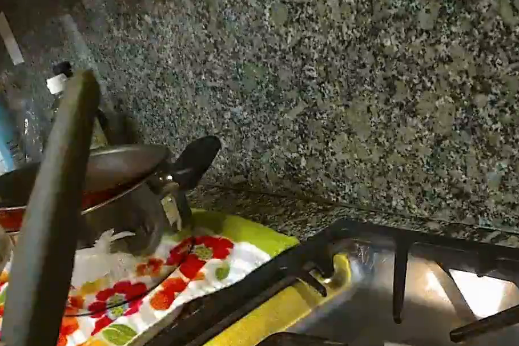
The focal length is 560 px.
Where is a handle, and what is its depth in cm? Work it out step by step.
Position in the image: (44, 274)
Endpoints: (10, 269), (69, 280)
Size in the image = √((69 - 10)² + (280 - 269)²) = 60 px
Physical size ≈ 1.8 cm
Distance from the camera = focal length · physical size / size in the image = 560 · 1.8 / 60 = 16.8 cm
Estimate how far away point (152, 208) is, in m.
0.523
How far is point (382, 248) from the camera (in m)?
0.418
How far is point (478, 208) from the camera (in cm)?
43.2
